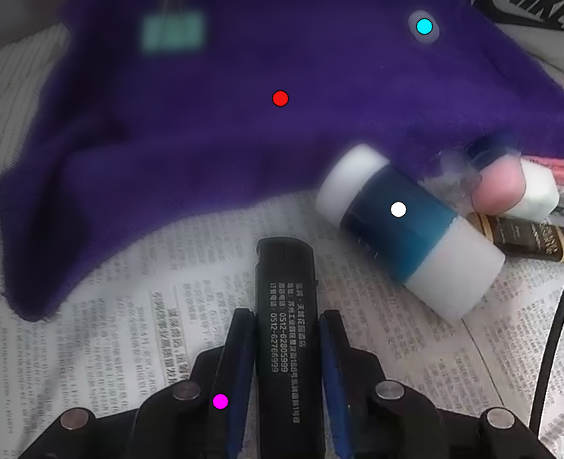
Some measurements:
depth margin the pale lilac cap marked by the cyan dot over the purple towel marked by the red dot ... 0.052 m
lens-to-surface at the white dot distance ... 0.128 m
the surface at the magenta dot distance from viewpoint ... 0.075 m
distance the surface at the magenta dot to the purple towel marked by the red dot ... 0.169 m
